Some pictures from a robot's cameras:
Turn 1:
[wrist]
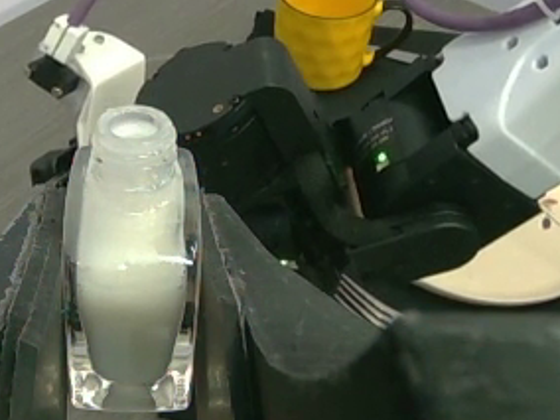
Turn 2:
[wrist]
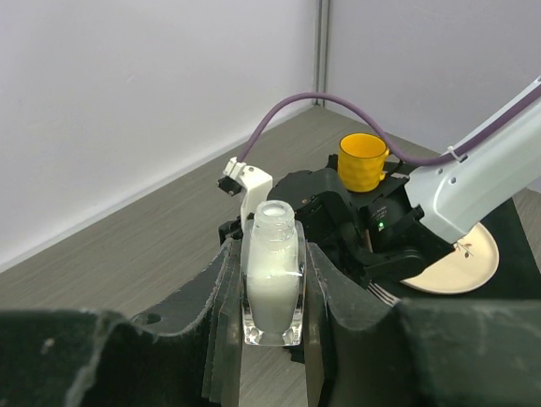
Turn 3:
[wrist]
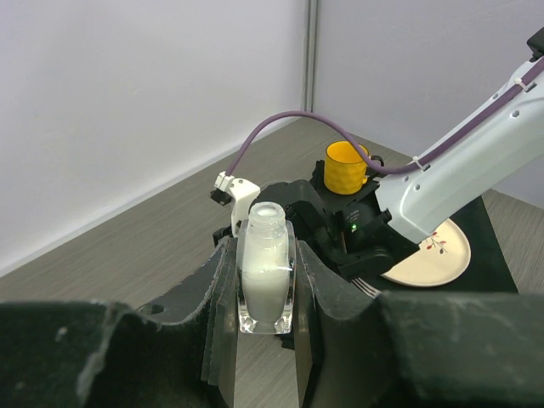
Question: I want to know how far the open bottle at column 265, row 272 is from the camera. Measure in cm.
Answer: The open bottle at column 265, row 272 sits 10.9 cm from the camera.

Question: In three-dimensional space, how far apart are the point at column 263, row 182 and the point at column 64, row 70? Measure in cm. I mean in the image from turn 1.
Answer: The distance separating the point at column 263, row 182 and the point at column 64, row 70 is roughly 11.9 cm.

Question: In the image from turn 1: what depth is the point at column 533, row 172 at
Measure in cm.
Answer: Along the camera's viewing axis, the point at column 533, row 172 is 33.0 cm out.

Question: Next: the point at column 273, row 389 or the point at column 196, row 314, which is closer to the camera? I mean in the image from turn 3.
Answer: In the depth comparison of the point at column 273, row 389 and the point at column 196, row 314, the closer one is the point at column 196, row 314.

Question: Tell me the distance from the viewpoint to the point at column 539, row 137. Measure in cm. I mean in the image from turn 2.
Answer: The distance from the camera to the point at column 539, row 137 is 26.0 cm.

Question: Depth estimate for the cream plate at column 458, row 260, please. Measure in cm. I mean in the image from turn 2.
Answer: From the lens, the cream plate at column 458, row 260 is about 56.2 cm away.

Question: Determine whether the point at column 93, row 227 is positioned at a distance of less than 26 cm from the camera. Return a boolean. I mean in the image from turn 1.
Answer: true

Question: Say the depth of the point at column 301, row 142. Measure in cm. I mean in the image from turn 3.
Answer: From where the picture was taken, the point at column 301, row 142 is about 90.3 cm away.

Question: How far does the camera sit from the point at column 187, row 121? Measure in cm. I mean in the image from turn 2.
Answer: The point at column 187, row 121 is at a depth of 78.0 cm.

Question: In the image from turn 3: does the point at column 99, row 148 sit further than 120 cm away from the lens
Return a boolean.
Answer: false

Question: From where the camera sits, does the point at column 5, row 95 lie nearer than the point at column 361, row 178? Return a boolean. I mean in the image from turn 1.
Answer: false

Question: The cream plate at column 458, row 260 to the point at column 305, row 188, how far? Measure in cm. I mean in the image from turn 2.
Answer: The distance from the cream plate at column 458, row 260 to the point at column 305, row 188 is 36.5 cm.

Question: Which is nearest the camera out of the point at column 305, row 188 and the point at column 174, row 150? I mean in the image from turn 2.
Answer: Depth-wise, of the point at column 305, row 188 and the point at column 174, row 150, the nearer is the point at column 305, row 188.

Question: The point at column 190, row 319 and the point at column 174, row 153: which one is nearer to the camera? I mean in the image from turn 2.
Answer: Of the point at column 190, row 319 and the point at column 174, row 153, the one in front from the camera's view is the point at column 190, row 319.

